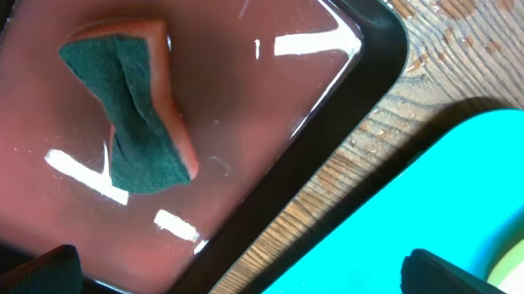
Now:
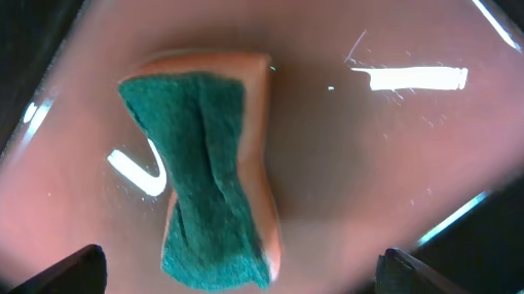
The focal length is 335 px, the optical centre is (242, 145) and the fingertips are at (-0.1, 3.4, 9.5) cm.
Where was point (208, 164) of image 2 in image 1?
[131, 99]
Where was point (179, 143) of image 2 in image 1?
[108, 84]
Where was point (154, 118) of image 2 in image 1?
[87, 69]
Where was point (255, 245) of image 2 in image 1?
[175, 154]
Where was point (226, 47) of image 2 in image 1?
[134, 17]
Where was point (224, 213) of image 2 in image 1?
[148, 134]
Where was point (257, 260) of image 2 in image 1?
[178, 165]
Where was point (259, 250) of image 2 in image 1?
[178, 157]
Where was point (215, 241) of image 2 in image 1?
[145, 153]
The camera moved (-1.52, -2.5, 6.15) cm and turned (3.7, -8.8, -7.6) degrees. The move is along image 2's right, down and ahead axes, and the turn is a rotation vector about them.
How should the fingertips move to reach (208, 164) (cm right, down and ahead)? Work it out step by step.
Same point in image 1: (131, 99)
Lens distortion: small
With the camera's turn undone = (131, 99) rotated by (-3.7, 8.8, 7.6) degrees = (191, 112)
Shift in y = 112 − 164 = -52 px
Pixels from centre = 112 − 145 = -33 px
Depth = (focal length × move down − pixels from centre × move ahead) / shift = (335 × (-2.5) − (-33) × 6.15) / (-52) = (-837.5 − (-202.95)) / (-52) = -634.55 / (-52) = 12.2 cm
Right of the camera = (x − centre x) × depth / focal length = (208 − 242) × 12.2 / 335 = -1.2 cm
Down from the camera = (y − centre y) × depth / focal length = (164 − 145) × 12.2 / 335 = 0.7 cm
From the fingertips = (right, down, depth) − fingertips = (-1.2, 0.7, 12.2) − (-0.1, 3.4, 9.5) = (-1.1, -2.7, 2.7) cm
Would the fingertips close on that exact spot? no
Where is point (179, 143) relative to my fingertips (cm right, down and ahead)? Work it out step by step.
Same point in image 1: (108, 84)
Lens distortion: small
With the camera's turn undone = (108, 84) rotated by (-3.7, 8.8, 7.6) degrees = (173, 95)
Shift in y = 95 − 143 = -48 px
Pixels from centre = 95 − 145 = -50 px
Depth = (focal length × move down − pixels from centre × move ahead) / shift = (335 × (-2.5) − (-50) × 6.15) / (-48) = (-837.5 − (-307.5)) / (-48) = -530 / (-48) = 11.0 cm
Right of the camera = (x − centre x) × depth / focal length = (179 − 242) × 11.0 / 335 = -2.1 cm
Down from the camera = (y − centre y) × depth / focal length = (143 − 145) × 11.0 / 335 = -0.1 cm
From the fingertips = (right, down, depth) − fingertips = (-2.1, -0.1, 11.0) − (-0.1, 3.4, 9.5) = (-2.0, -3.5, 1.5) cm
Would the fingertips close on that exact spot? no
